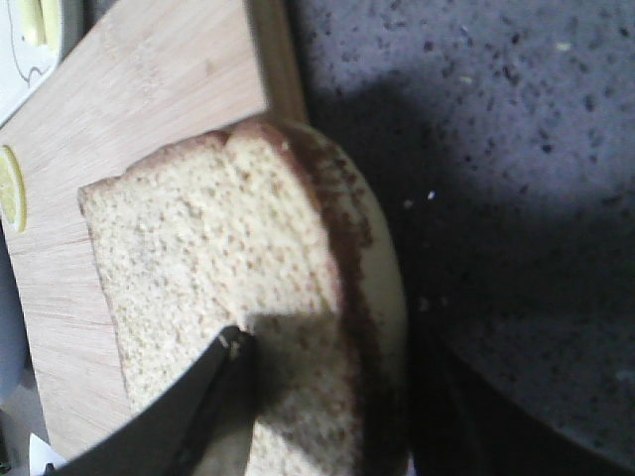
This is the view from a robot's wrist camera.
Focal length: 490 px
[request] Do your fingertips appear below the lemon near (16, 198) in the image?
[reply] Yes.
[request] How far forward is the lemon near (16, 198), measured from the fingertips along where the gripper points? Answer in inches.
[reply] 7.9 in.
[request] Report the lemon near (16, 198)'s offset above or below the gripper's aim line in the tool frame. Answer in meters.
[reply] Go 0.023 m down.
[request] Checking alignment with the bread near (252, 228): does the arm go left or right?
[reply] Left, as far as I can tell.
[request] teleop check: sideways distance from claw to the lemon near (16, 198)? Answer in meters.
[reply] Probably 0.194 m to the left.
